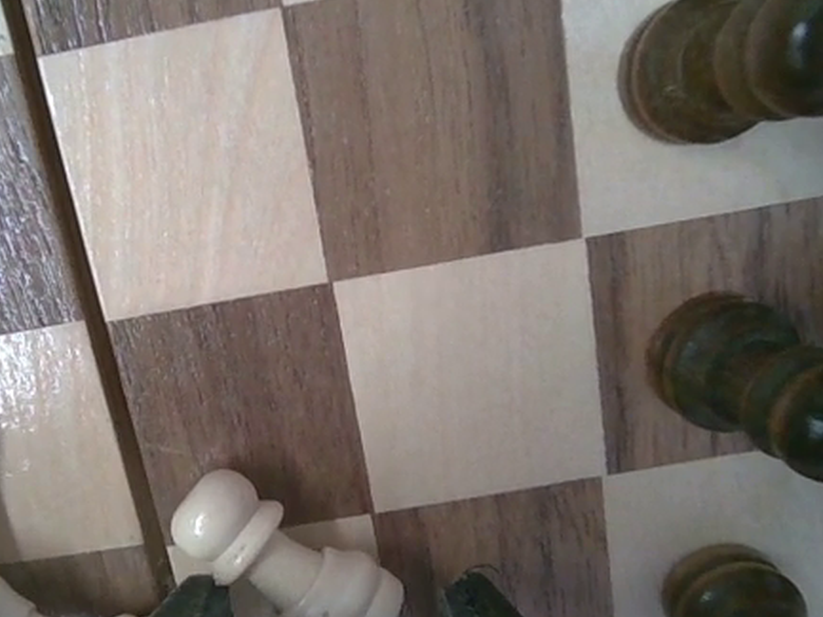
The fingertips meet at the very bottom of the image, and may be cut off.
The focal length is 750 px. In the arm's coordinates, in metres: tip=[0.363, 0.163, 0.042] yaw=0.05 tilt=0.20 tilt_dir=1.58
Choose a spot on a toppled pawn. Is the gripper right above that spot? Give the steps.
Toppled pawn: at (335, 600)
Going straight down, the gripper lands at: (333, 611)
Error right in the picture ≈ 0.000 m
Error up in the picture ≈ 0.006 m
Picture right, in the arm's axes = (cos(yaw), sin(yaw)) = (cos(0.05), sin(0.05)) = (0.999, 0.050)
Picture up, in the arm's axes = (-sin(yaw), cos(yaw)) = (-0.050, 0.999)
Move = error right * picture right + error up * picture up = 0.000 * (0.999, 0.050) + 0.006 * (-0.050, 0.999) = (0.000, 0.006) m
Goal = tip + move = (0.363, 0.163) + (0.000, 0.006) = (0.363, 0.169) m
Length of the move = sqrt(0.000^2 + 0.006^2) = 0.006 m
Lined up (within 0.02 m)? 0.006 < 0.02, so yes
